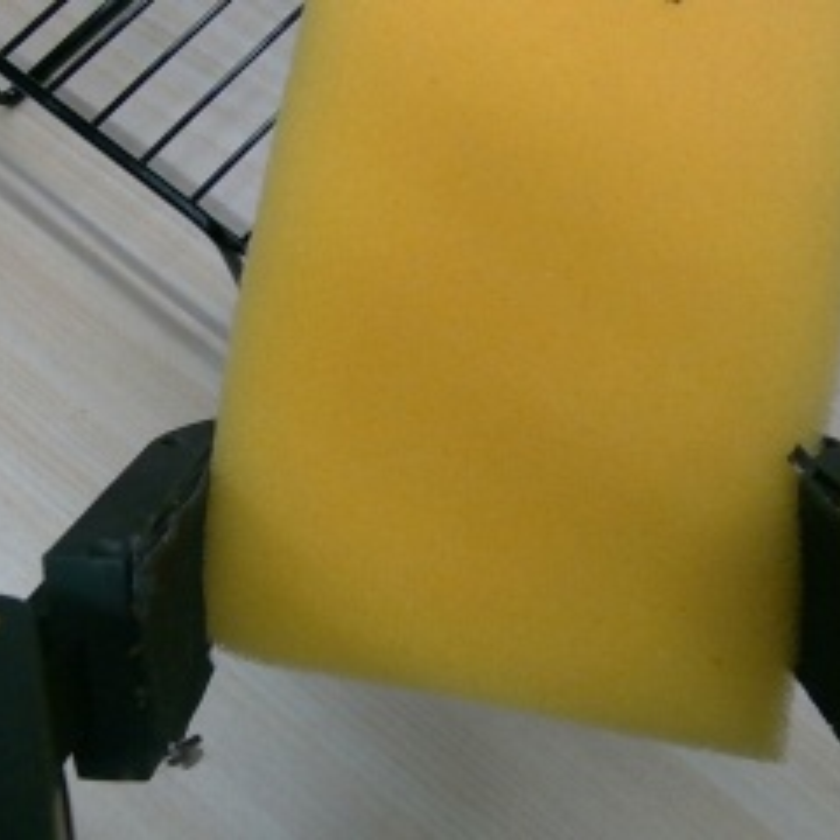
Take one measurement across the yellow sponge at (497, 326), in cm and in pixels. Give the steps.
True size ≈ 6.9 cm
Edges: (248, 287), (832, 379)
Apparent size = √((832 − 248)² + (379 − 287)²) = 591 px
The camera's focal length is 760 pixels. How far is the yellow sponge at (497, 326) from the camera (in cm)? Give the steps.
Depth = focal length × true size / apparent size = 760 × 6.9 / 591 = 8.9 cm
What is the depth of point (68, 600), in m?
0.067
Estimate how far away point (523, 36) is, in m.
0.088
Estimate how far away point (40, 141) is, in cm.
23.7
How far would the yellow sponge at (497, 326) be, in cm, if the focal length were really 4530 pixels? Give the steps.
Depth = focal length × true size / apparent size = 4530 × 6.9 / 591 = 52.9 cm
